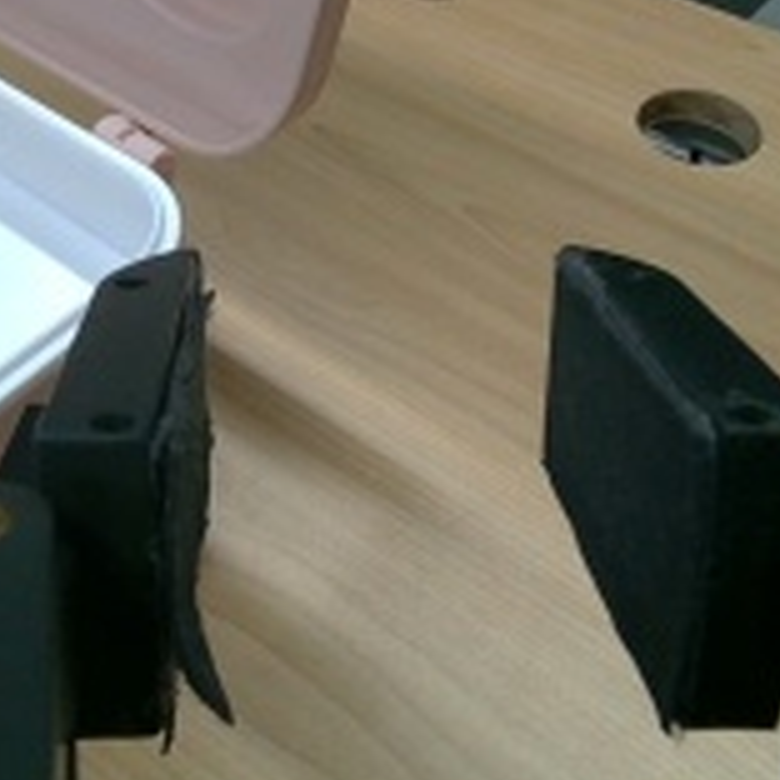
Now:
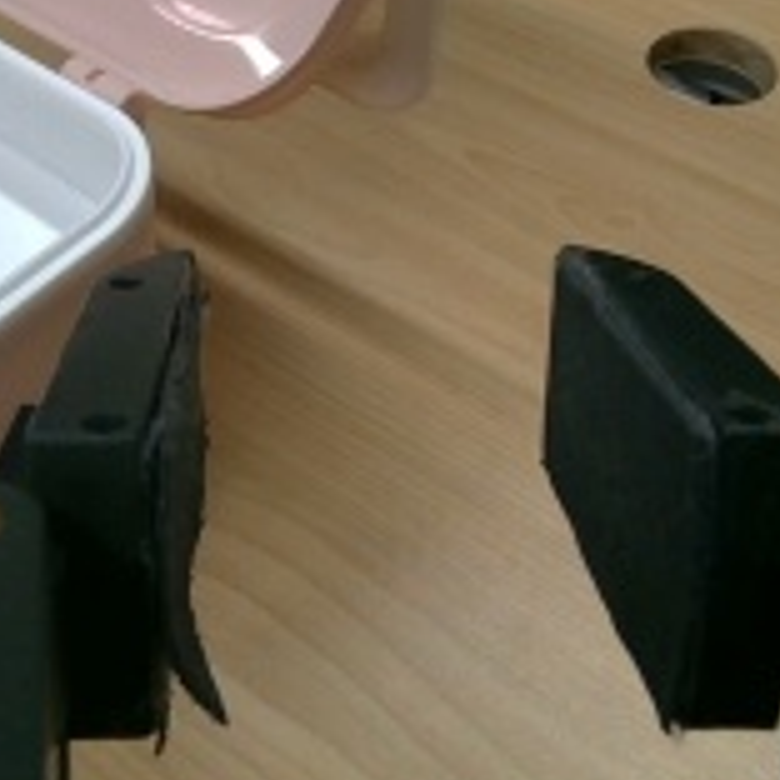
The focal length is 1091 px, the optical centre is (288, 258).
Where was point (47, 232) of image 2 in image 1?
[77, 282]
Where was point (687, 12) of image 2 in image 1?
[674, 74]
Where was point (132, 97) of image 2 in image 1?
[162, 157]
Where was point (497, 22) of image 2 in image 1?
[493, 80]
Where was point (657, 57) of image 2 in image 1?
[647, 117]
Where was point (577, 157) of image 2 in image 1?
[570, 213]
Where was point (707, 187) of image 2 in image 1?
[695, 244]
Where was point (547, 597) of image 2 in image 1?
[544, 640]
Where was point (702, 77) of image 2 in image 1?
[690, 137]
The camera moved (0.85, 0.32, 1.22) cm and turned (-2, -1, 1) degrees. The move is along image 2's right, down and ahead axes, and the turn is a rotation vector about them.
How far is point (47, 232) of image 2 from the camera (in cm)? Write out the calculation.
In image 1: (77, 282)
Lens distortion: small
With the camera's turn undone = (77, 282) rotated by (2, 1, -1) degrees = (97, 247)
Shift in x = 97 - 47 = 50 px
Pixels from centre = 97 - 288 = -191 px
Depth = (focal length * move right - pixels from centre * move ahead) / shift = (1091 * 0.85 - (-191) * 1.22) / 50 = (927.35 - (-233.02)) / 50 = 1160.37 / 50 = 23.2 cm
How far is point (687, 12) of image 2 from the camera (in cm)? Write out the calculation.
In image 1: (674, 74)
Lens distortion: small
With the camera's turn undone = (674, 74) rotated by (2, 1, -1) degrees = (695, 26)
Shift in y = 26 - 12 = 14 px
Pixels from centre = 26 - 258 = -232 px
Depth = (focal length * move down - pixels from centre * move ahead) / shift = (1091 * 0.32 - (-232) * 1.22) / 14 = (349.12 - (-283.04)) / 14 = 632.16 / 14 = 45.2 cm
